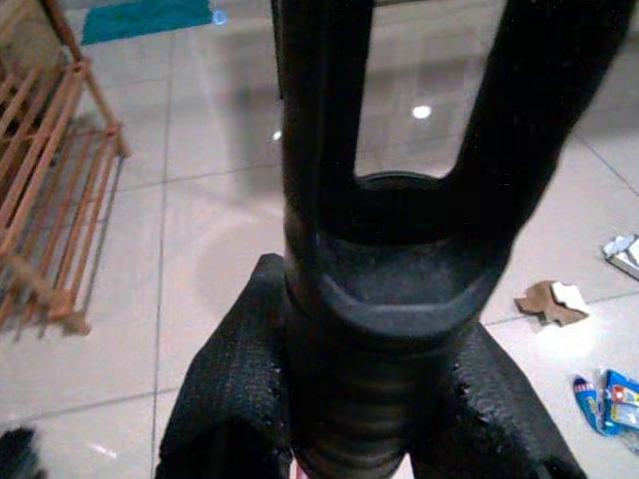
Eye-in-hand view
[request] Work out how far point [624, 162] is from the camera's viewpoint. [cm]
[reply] 104.6 centimetres
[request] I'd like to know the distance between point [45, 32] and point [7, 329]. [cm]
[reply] 63.2 centimetres
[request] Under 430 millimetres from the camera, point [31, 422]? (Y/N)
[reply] N
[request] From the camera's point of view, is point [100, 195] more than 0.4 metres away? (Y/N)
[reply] Y
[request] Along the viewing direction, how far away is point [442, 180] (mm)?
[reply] 61 millimetres
